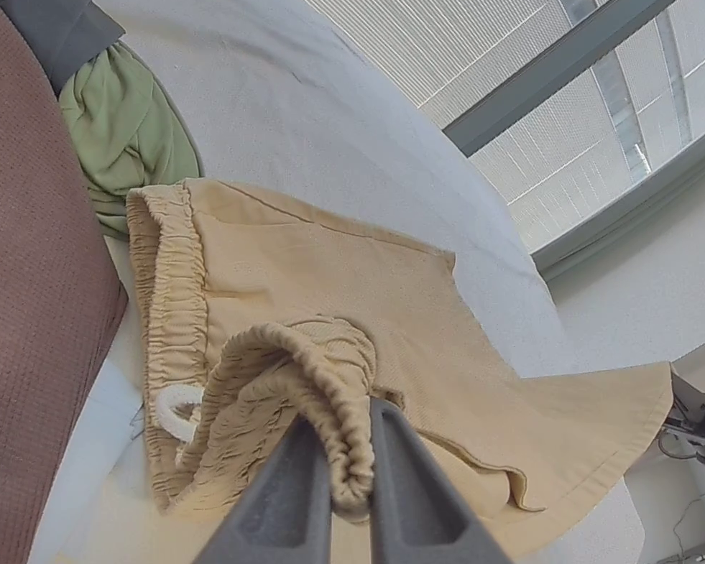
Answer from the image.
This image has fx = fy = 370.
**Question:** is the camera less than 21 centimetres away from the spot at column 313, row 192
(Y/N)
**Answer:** N

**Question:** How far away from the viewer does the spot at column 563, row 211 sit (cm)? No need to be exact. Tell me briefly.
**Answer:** I'd say 170 centimetres.

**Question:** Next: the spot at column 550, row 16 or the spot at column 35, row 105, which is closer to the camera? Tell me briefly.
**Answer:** The spot at column 35, row 105.

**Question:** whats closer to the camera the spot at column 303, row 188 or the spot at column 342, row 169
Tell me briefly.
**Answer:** Going with the spot at column 303, row 188.

